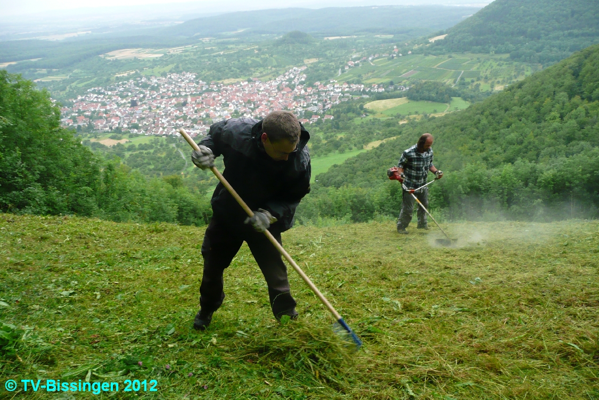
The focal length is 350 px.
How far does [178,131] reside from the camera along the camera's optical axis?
3.17m

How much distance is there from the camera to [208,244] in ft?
11.3

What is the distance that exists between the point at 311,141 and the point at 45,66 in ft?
171

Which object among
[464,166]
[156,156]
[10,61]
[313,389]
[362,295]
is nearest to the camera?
[313,389]

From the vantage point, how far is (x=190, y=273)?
5926 millimetres

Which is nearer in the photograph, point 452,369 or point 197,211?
point 452,369

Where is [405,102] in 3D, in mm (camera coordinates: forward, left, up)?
(50469, -15109, 13932)

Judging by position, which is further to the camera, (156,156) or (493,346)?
(156,156)

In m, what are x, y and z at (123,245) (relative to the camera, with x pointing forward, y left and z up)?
(7.40, 3.68, -0.95)

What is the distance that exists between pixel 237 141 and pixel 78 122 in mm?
41973

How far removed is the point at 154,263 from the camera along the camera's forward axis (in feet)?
21.3

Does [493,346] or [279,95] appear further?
[279,95]

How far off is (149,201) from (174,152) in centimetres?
1159

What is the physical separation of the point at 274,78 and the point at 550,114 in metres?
46.0

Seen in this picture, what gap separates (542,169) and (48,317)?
713 inches

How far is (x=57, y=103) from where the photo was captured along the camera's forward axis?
16.5 meters

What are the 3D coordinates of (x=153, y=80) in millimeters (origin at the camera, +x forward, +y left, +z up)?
(53875, 22288, 18114)

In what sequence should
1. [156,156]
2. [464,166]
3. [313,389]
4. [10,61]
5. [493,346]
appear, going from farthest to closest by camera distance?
[10,61], [156,156], [464,166], [493,346], [313,389]

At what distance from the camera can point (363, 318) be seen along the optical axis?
13.4ft

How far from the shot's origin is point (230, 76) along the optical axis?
62.2m

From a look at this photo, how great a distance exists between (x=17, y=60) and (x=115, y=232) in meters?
53.9

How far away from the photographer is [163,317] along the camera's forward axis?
13.5 feet

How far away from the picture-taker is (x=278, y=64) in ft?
236
